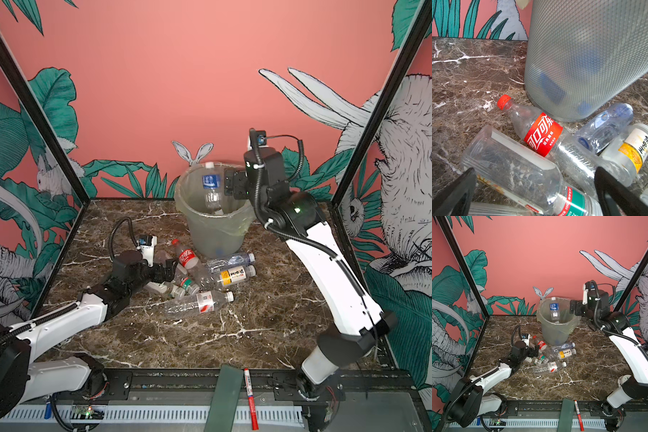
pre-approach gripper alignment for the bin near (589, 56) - 0.07 metres to the right / 0.07 metres up
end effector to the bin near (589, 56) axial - 0.11 metres
